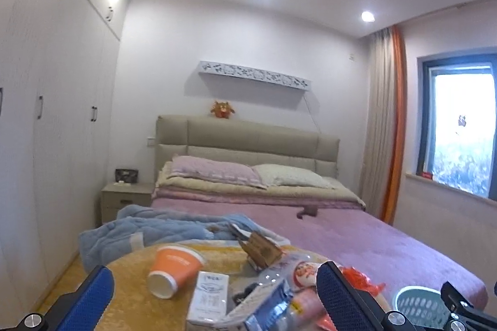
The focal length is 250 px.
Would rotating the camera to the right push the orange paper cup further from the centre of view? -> yes
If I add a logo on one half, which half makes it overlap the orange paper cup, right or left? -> left
